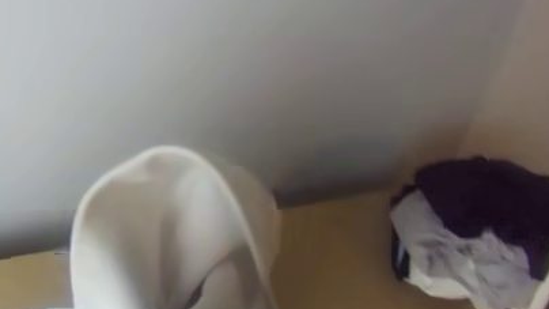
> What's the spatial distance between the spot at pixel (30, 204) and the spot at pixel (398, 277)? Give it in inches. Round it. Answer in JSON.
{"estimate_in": 23}
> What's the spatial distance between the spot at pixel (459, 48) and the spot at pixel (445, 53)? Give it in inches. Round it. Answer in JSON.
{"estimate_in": 2}
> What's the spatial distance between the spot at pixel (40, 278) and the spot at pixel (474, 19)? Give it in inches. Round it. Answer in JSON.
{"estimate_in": 38}
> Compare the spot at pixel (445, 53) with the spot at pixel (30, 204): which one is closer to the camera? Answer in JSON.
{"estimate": "spot at pixel (30, 204)"}
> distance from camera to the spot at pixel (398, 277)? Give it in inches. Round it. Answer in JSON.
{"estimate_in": 28}
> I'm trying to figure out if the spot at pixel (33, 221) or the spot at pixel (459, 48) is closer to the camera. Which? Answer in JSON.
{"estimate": "spot at pixel (33, 221)"}
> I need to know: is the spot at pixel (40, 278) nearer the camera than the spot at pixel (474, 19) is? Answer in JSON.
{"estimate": true}
